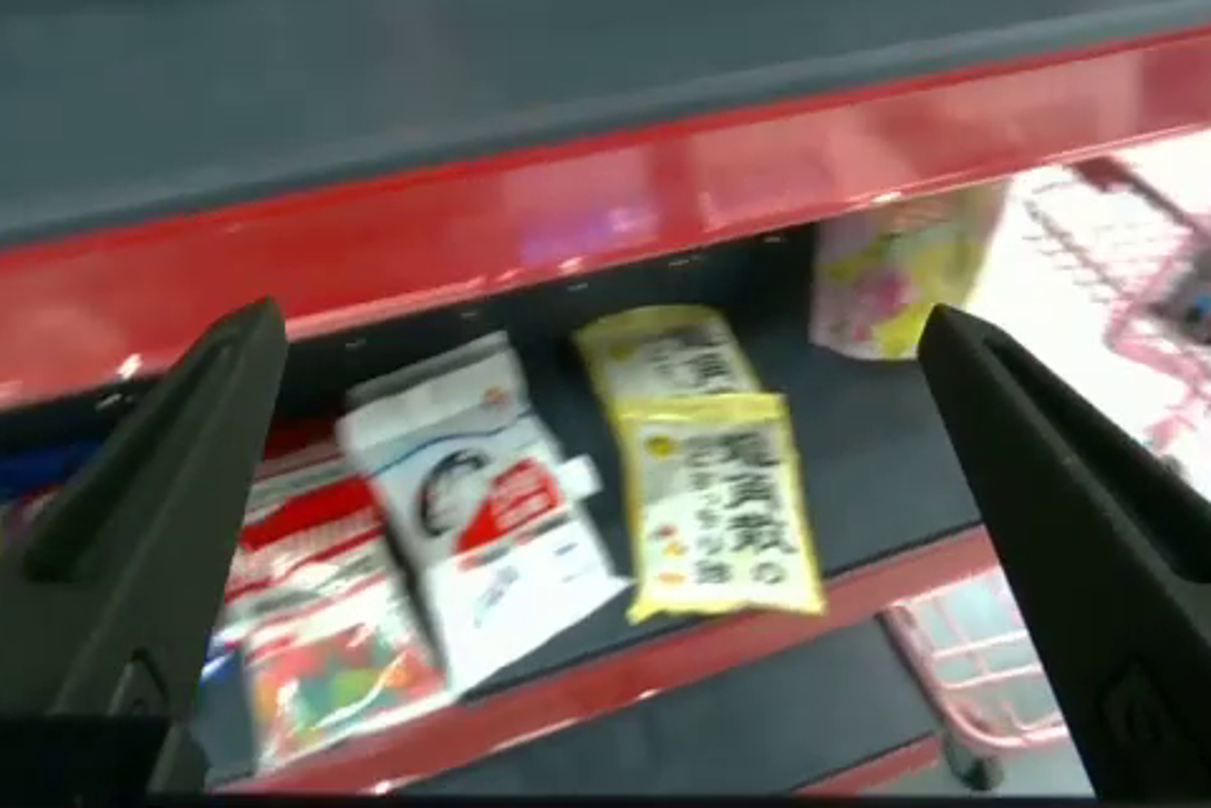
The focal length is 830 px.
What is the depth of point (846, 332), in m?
0.727
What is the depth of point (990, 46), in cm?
27.8
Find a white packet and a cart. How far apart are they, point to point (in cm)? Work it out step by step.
White packet: at (450, 443), depth ≈ 61.4 cm
Cart: at (1116, 243), depth ≈ 64.7 cm
Difference across the image ≈ 54.5 cm
Depth difference = 64.7 - 61.4 = 3.3 cm
Distance = √(difference across the image² + depth difference²) = √(54.5² + 3.3²) = 54.6 cm
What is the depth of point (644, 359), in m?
0.711
